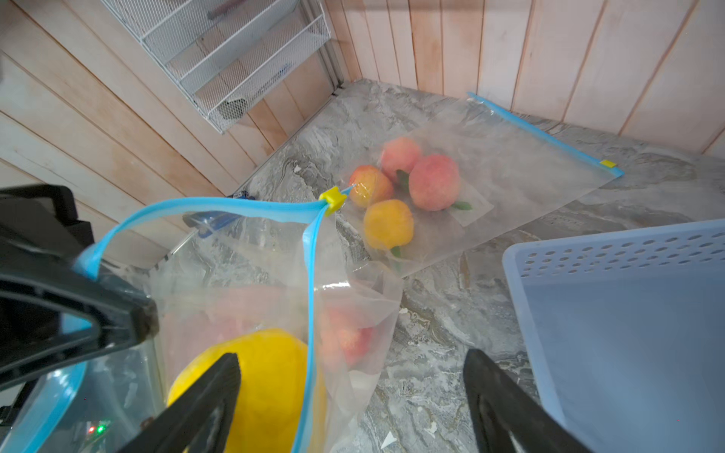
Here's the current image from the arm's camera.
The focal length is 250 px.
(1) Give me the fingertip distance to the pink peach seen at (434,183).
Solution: The pink peach seen at (434,183) is 31.5 centimeters away.
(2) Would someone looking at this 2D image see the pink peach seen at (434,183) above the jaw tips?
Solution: Yes.
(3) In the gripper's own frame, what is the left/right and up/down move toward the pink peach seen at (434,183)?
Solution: To line the gripper up with the pink peach seen at (434,183) in its own frame, it should move 12.1 centimeters right and 2.7 centimeters down.
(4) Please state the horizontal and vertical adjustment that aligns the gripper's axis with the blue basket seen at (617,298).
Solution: The in-plane displacement from the gripper axis to the blue basket seen at (617,298) amounts to 28.3 centimeters right and 9.7 centimeters down.
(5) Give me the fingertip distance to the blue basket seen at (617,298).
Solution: The blue basket seen at (617,298) is 33.3 centimeters away.
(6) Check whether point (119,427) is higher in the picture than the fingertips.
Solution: No.
